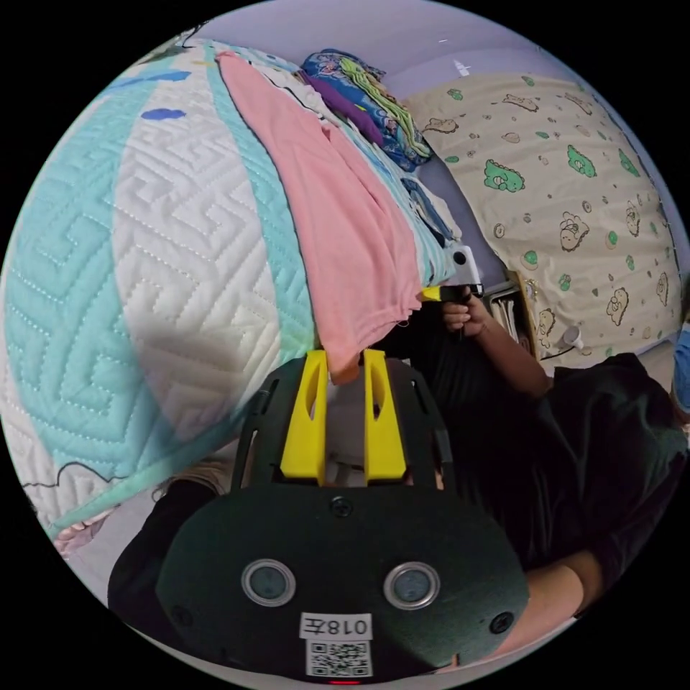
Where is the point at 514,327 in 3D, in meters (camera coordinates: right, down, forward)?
(1.055, -0.149, 1.011)

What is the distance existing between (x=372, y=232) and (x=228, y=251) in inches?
7.32

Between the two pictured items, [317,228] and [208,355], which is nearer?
[208,355]

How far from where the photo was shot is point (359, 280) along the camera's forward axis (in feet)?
0.733

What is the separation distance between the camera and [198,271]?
91mm

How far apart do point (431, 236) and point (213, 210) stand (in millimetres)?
961

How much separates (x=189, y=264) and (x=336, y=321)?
12.8cm

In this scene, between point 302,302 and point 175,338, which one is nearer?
point 175,338

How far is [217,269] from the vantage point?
0.332 feet

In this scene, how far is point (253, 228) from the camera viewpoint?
120 millimetres

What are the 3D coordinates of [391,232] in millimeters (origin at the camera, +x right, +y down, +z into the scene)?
(65, -177, 268)

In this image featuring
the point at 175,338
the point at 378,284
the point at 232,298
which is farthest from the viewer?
the point at 378,284

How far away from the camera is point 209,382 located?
103mm

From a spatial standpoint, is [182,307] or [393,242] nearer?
[182,307]

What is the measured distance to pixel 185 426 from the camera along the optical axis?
9.2cm

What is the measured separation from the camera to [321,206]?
0.174m

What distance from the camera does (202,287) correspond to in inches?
3.71

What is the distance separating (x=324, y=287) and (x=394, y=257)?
15.7 cm

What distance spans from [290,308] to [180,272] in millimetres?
86

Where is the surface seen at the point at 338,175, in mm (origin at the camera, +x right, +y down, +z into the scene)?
(-12, -219, 196)

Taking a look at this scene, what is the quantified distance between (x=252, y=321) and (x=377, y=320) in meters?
0.179

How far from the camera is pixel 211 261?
0.097 meters

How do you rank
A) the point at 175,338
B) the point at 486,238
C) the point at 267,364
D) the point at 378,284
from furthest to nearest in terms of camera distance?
1. the point at 486,238
2. the point at 378,284
3. the point at 267,364
4. the point at 175,338
